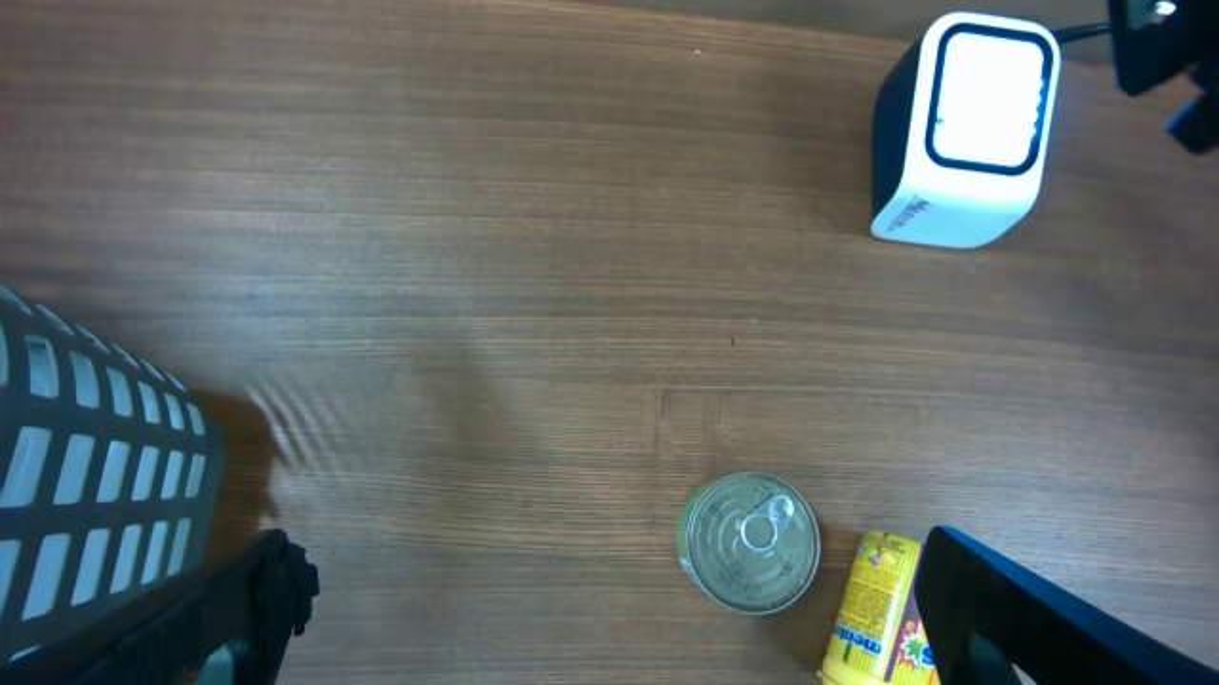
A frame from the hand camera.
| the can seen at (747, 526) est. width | 7.8 centimeters |
